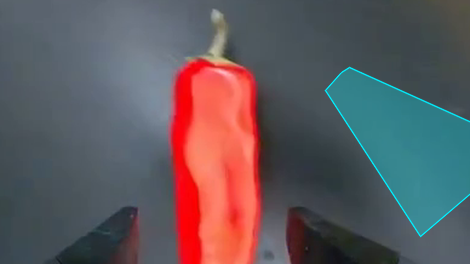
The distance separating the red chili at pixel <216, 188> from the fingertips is 6.0 cm.
